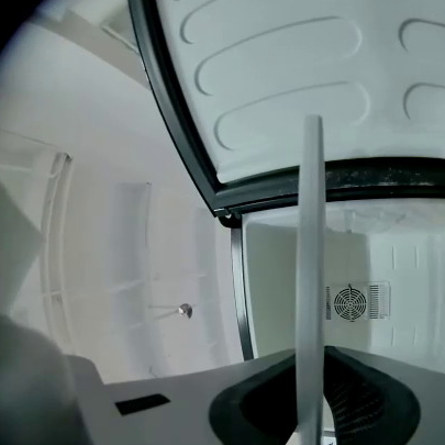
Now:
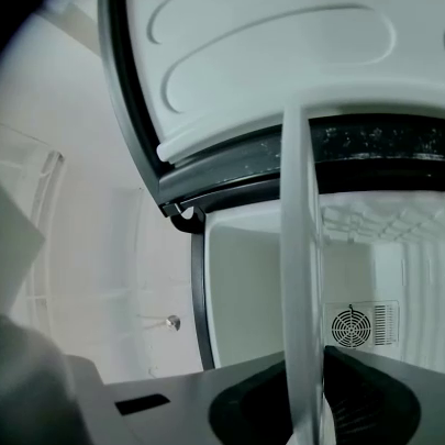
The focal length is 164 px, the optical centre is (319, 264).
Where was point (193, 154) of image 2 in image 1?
[243, 180]
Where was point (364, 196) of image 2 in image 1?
[352, 203]
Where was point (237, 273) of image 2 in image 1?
[264, 256]
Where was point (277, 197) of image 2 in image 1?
[296, 206]
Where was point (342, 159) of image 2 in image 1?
[335, 188]
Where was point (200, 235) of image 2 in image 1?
[238, 230]
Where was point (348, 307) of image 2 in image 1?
[348, 285]
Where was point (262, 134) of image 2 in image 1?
[289, 172]
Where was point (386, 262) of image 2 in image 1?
[378, 248]
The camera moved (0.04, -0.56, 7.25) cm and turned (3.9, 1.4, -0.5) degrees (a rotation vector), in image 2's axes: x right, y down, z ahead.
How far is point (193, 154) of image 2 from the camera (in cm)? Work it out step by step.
Match in image 1: (243, 180)
Lens distortion: too large to triangulate
Depth by eye ≈ 7.9 cm
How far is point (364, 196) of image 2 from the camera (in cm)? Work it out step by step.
Match in image 1: (352, 203)
Lens distortion: small
With the camera's turn undone = (352, 203) rotated by (-3.9, -1.4, 0.5) degrees = (348, 216)
Parallax in y = 216 - 196 = 20 px
Pixels from centre = 216 - 264 = -48 px
Depth = (focal length · move down - pixels from centre · move ahead) / parallax = (164 · (-0.56) - (-48) · 7.25) / 20 = (-91.84 - (-348)) / 20 = 256.16 / 20 = 12.8 cm
